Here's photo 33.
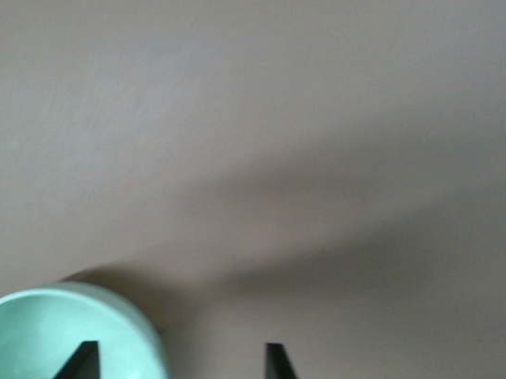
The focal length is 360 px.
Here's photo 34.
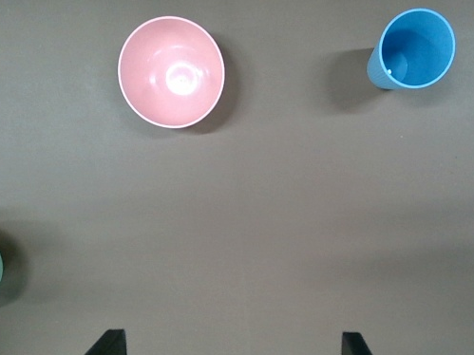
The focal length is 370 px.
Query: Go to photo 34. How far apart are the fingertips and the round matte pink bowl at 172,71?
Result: 430 mm
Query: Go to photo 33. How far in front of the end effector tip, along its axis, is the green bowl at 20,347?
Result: 84 mm
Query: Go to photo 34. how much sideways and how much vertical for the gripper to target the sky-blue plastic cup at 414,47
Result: 208 mm right and 225 mm up
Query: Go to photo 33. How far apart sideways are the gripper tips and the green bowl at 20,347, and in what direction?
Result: 119 mm left
